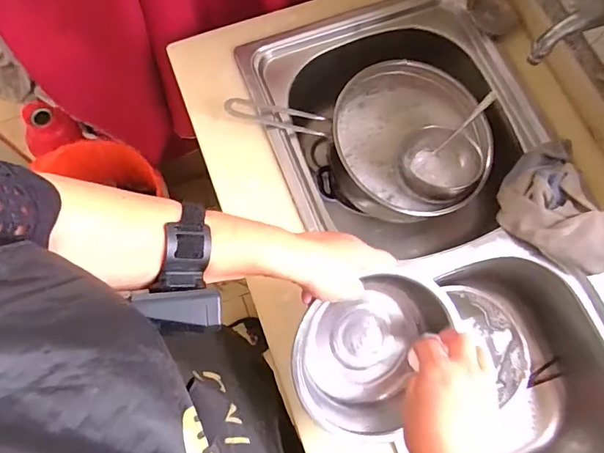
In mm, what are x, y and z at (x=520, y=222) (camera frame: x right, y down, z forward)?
(297, -5, 629)

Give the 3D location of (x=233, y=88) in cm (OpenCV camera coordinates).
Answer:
(-10.2, -20.6, 69.0)

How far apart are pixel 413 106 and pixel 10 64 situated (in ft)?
4.394

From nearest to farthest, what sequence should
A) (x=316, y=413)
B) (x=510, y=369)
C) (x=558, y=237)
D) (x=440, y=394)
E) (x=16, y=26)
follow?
(x=440, y=394) → (x=316, y=413) → (x=558, y=237) → (x=510, y=369) → (x=16, y=26)

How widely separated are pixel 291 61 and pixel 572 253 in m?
0.481

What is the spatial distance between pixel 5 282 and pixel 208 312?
0.173 m

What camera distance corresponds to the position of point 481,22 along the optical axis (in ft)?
2.433

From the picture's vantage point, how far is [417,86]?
0.775 meters

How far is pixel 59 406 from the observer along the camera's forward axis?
190mm

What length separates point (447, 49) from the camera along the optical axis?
2.461ft

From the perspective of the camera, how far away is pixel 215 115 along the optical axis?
675mm

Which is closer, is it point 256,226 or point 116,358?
point 116,358

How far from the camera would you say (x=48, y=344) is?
20.3 cm

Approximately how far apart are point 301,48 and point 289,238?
1.369ft

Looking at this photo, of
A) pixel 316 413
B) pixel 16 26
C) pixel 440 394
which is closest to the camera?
pixel 440 394

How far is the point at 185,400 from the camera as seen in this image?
25.9 cm

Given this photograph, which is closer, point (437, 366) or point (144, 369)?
point (144, 369)

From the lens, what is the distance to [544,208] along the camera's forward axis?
60.8cm

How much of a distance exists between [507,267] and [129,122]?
0.842 metres

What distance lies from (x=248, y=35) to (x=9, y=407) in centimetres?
65.6

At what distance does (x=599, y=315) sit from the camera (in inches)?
24.68

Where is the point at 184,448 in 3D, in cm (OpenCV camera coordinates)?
(-6.1, 11.5, 24.0)
